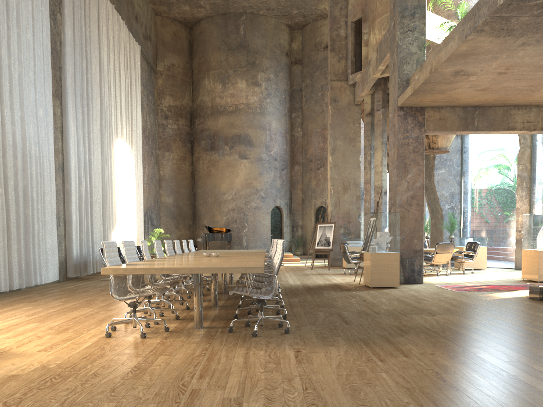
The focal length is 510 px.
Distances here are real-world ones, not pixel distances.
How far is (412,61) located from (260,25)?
1536cm

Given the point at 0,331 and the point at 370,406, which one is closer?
the point at 370,406

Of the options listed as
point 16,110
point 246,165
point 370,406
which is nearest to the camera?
point 370,406

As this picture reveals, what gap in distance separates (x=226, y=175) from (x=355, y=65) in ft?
28.5

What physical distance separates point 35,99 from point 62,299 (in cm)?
491

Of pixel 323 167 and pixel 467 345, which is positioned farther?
pixel 323 167

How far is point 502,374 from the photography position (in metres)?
3.69

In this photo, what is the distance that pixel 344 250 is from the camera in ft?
46.2

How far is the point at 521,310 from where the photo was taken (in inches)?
276

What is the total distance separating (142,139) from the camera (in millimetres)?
21840

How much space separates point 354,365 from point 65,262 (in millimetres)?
10715

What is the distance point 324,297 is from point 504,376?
17.0 feet

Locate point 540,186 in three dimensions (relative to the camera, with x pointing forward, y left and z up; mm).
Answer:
(29304, -15282, 929)

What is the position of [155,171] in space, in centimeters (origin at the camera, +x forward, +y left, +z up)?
(2421, 538, 145)

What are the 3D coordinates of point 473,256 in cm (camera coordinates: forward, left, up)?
(1410, -562, -148)

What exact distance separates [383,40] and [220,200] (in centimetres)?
1273

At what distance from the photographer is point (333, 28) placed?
61.5 ft

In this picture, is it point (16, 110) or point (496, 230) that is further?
point (496, 230)

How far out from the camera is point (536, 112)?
37.5ft

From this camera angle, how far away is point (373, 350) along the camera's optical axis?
15.0ft

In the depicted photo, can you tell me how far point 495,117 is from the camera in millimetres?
11404

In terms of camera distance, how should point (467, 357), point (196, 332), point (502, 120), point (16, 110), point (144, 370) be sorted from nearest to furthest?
point (144, 370), point (467, 357), point (196, 332), point (16, 110), point (502, 120)

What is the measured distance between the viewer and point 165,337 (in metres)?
5.29
